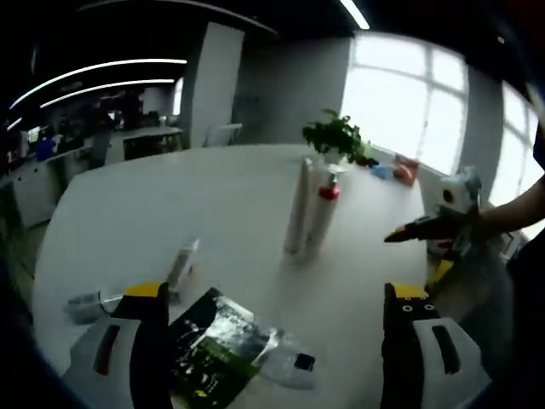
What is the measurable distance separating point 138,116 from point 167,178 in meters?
3.537

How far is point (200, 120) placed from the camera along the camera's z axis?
2416 mm

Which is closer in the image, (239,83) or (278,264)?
(278,264)

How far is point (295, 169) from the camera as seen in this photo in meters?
0.853

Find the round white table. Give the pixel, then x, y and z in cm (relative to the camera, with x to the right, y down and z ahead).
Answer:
[170,204], at (-27.4, 0.4, 41.2)

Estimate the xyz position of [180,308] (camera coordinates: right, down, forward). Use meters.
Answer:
(-0.130, 0.142, 0.190)

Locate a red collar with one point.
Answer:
(329, 193)

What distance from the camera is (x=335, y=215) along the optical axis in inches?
19.69

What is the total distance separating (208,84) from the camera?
7.177 ft

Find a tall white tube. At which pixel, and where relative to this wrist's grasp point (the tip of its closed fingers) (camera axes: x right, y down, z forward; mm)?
[297,209], offset (32, -42, 128)

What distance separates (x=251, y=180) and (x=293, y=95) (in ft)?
8.557

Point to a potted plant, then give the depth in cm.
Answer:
(335, 137), 91.9 cm

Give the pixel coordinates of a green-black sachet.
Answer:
[214,345]

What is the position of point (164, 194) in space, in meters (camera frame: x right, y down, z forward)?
(-0.325, -0.025, 0.455)

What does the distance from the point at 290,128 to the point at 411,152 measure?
1.910 metres

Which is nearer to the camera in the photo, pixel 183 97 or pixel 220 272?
pixel 220 272

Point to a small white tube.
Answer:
(181, 260)

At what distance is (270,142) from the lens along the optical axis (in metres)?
3.143

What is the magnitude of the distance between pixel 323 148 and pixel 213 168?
613 mm

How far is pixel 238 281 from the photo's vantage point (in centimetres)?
25.6

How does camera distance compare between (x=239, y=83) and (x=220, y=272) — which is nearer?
(x=220, y=272)

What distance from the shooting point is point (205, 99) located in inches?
90.36

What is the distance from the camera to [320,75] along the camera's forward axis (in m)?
2.210
